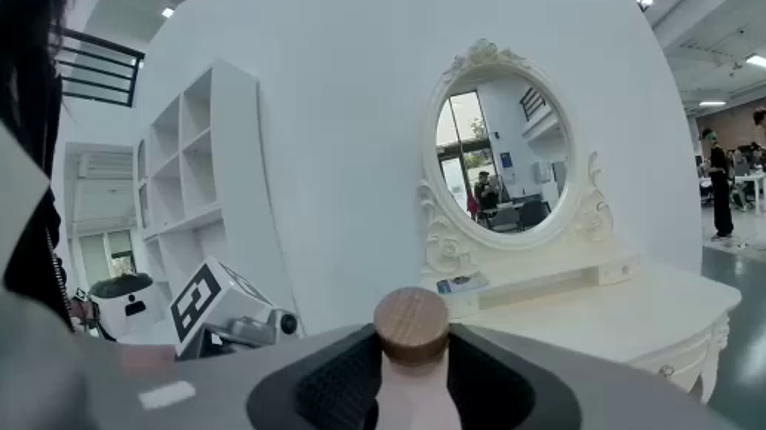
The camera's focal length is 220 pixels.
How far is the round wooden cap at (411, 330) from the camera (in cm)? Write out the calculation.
Real span ≈ 2.8 cm
Edge pixels: (411, 288), (411, 364)
Span in pixels = 364 − 288 = 76 px
Distance = focal length × real span ÷ span in pixels = 220 × 2.8 ÷ 76 = 8.1 cm
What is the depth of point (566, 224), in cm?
66.4
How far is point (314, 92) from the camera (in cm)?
85.5
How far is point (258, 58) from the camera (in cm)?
91.4
